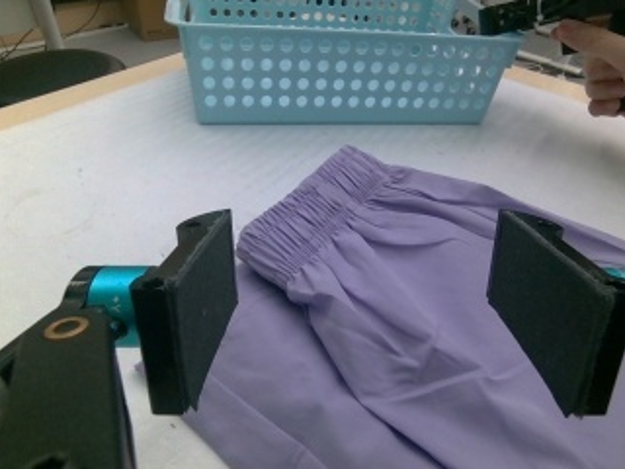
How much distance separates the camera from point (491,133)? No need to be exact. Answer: The camera is 40 cm from point (491,133).
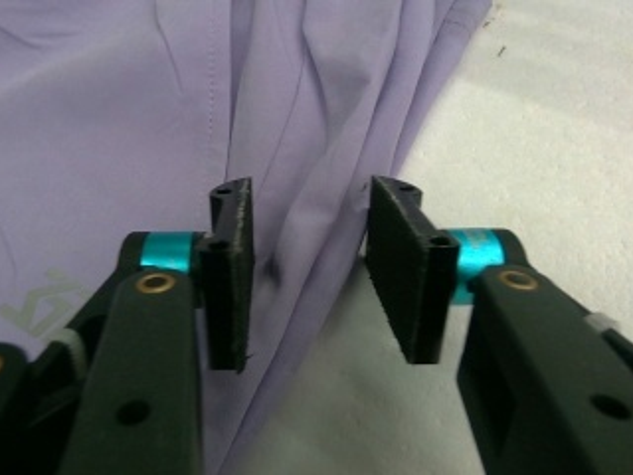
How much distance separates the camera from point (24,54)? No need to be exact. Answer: The camera is 14 cm from point (24,54).
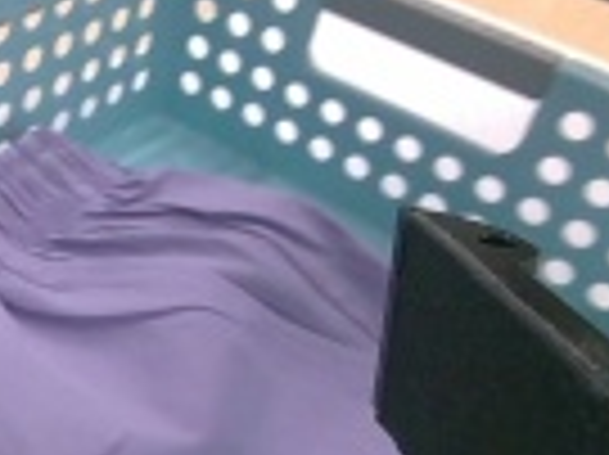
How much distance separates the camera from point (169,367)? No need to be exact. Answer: The camera is 26 cm from point (169,367).
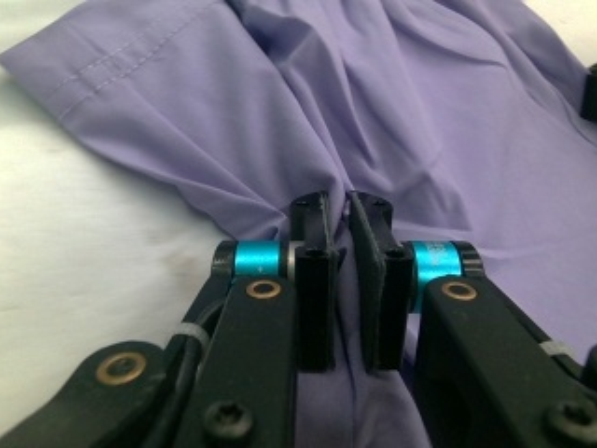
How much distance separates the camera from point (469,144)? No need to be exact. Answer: The camera is 16 cm from point (469,144).
